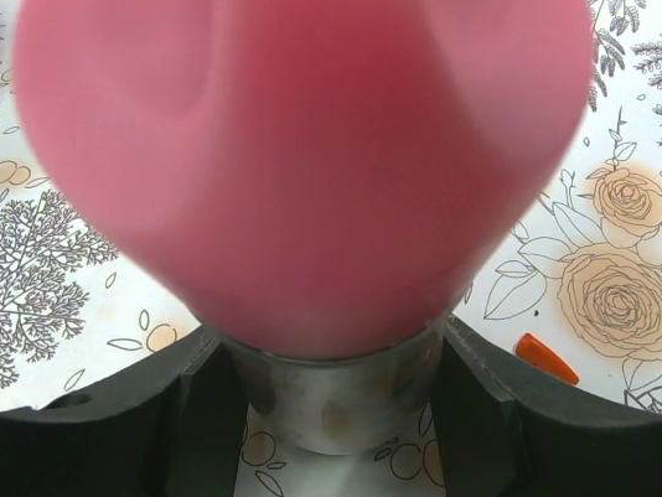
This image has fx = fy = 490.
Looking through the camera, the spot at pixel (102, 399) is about 7.4 cm away.
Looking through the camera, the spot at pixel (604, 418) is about 6.1 cm away.
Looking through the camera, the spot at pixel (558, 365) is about 14.3 cm away.
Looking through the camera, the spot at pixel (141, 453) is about 6.7 cm away.
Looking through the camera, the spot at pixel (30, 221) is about 17.4 cm away.
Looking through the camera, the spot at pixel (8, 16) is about 22.5 cm away.
